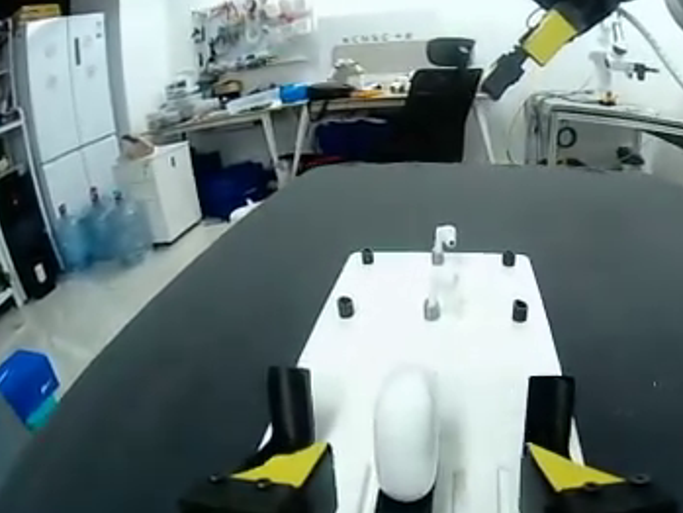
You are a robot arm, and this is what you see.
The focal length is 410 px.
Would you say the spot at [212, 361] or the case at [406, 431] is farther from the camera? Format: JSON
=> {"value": "spot at [212, 361]"}
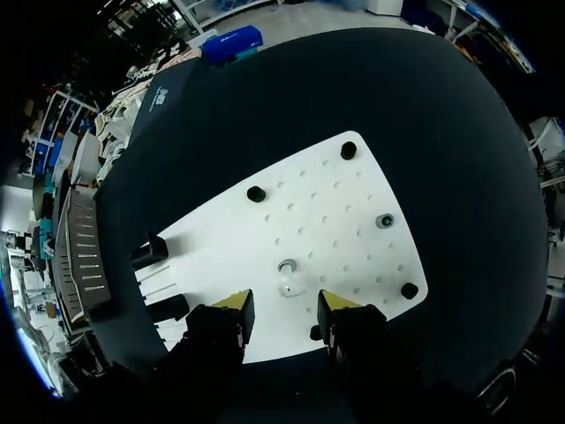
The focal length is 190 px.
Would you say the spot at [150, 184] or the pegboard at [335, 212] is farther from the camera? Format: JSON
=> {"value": "spot at [150, 184]"}
